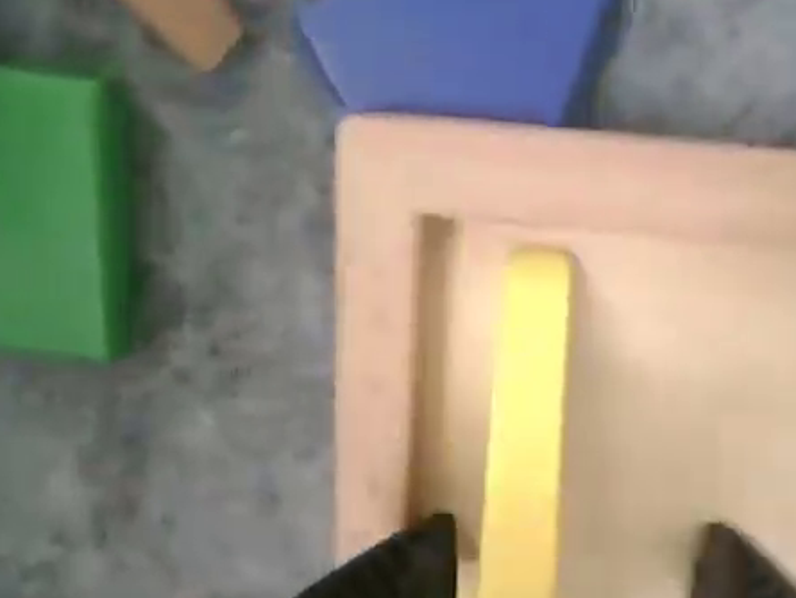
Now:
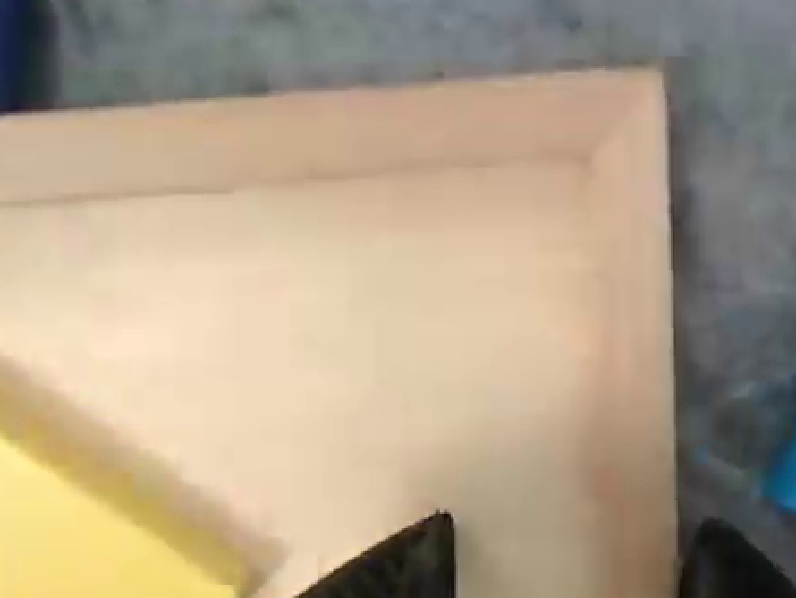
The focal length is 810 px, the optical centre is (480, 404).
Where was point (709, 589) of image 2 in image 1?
on the gripper
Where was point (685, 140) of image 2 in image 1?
out of view
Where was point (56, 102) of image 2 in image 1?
[610, 110]
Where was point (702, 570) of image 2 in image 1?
on the gripper
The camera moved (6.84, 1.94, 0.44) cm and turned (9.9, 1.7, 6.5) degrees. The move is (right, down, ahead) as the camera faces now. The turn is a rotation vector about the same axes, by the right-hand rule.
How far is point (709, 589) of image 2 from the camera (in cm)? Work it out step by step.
In image 1: it moves with the camera, so can't triangulate
Depth ≈ 11.0 cm
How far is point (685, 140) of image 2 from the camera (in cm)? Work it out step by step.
In image 1: out of view, so can't triangulate
Depth ≈ 11.5 cm
